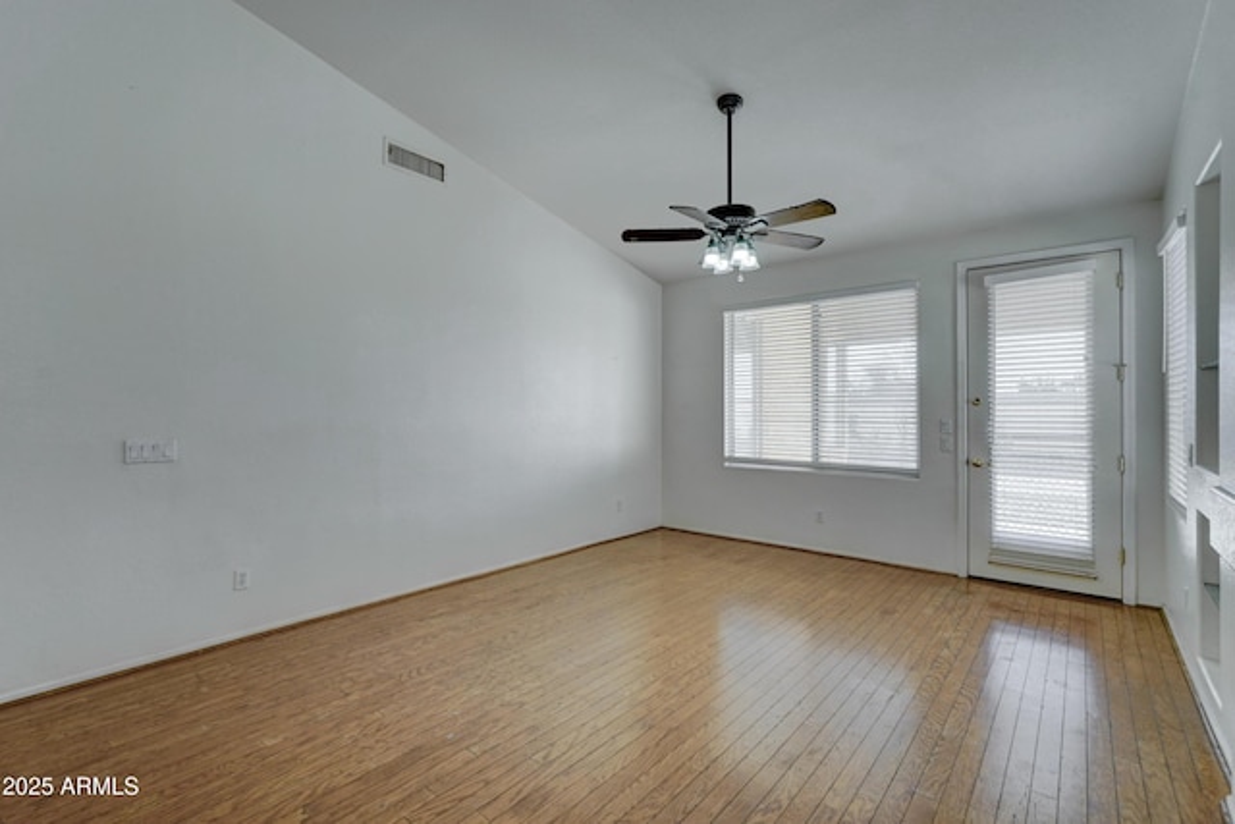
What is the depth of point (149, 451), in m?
3.189
